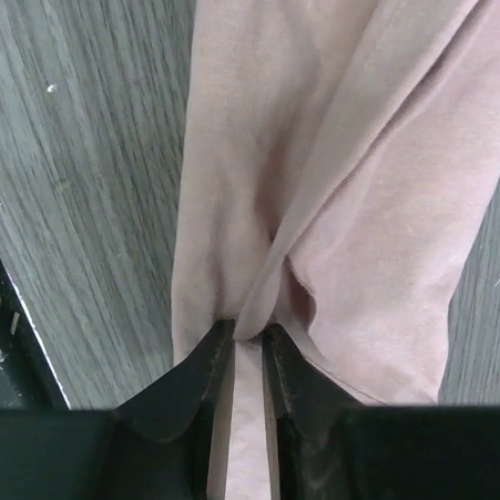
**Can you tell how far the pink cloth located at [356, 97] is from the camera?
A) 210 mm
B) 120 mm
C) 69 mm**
B

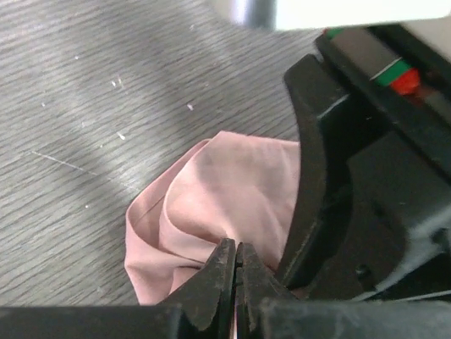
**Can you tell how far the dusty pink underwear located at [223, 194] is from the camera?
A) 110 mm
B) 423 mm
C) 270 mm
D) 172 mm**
D

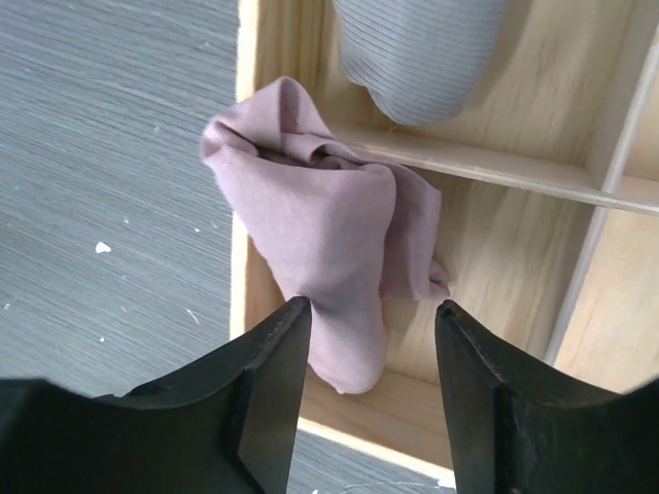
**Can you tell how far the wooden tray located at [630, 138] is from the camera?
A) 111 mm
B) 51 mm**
A

